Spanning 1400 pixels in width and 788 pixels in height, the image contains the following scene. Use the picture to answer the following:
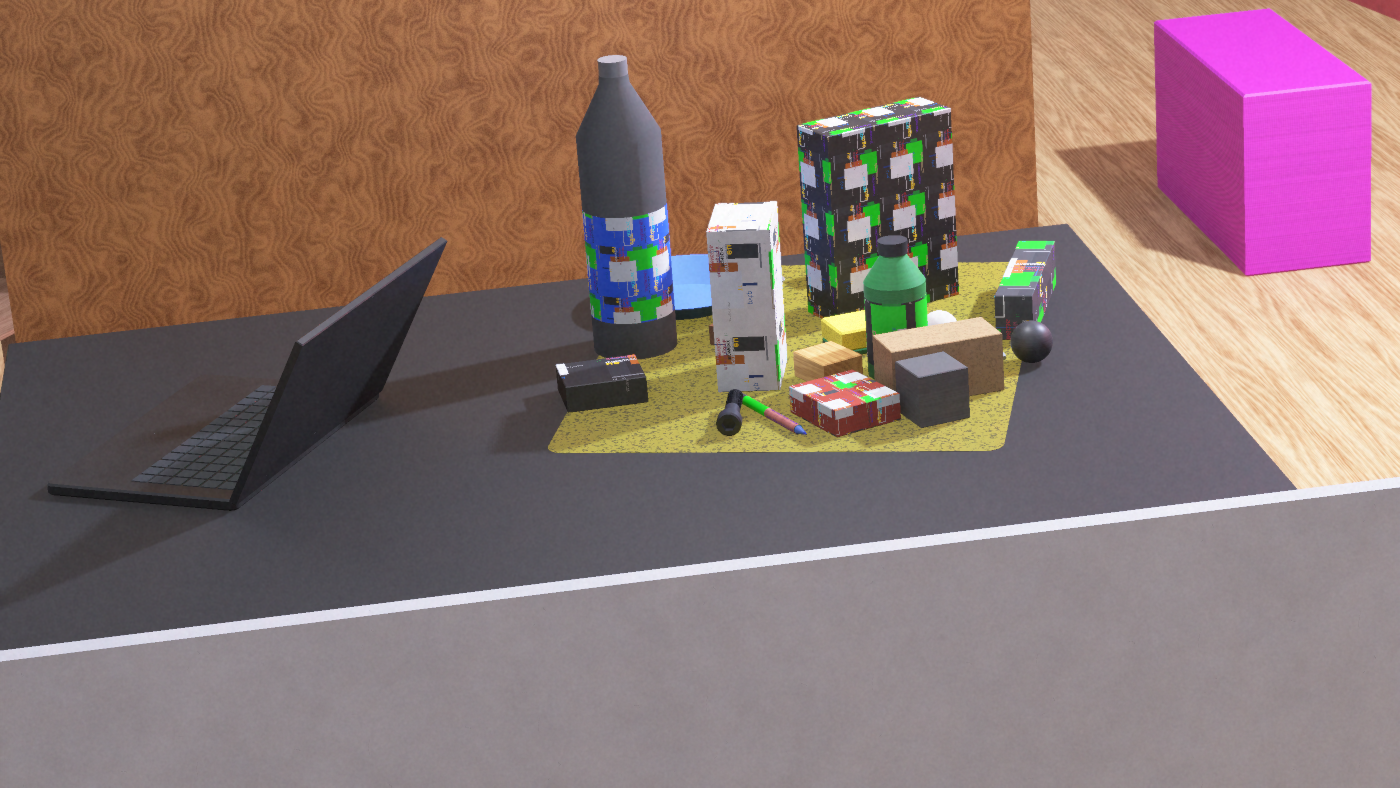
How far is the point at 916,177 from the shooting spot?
341.7cm

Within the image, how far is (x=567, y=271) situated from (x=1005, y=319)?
2.254 ft

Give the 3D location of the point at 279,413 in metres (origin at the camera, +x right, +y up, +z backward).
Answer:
(-0.391, -0.018, -3.011)

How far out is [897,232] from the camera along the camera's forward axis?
342.4cm

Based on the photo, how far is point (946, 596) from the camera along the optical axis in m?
2.517

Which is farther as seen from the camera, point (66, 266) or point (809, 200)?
point (66, 266)

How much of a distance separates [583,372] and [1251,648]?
913 millimetres

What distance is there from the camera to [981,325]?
3211 millimetres

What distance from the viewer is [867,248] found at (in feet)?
11.187

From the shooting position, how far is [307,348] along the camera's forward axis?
2976mm

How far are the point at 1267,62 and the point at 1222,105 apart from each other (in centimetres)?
12.3

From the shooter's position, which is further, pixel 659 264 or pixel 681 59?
pixel 681 59

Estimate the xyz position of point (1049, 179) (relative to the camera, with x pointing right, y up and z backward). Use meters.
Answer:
(0.637, 0.391, -5.908)

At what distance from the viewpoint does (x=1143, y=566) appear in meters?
2.533

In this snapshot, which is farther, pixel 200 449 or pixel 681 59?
pixel 681 59

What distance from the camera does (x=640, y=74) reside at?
3762 mm

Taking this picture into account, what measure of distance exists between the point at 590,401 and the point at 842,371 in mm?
254
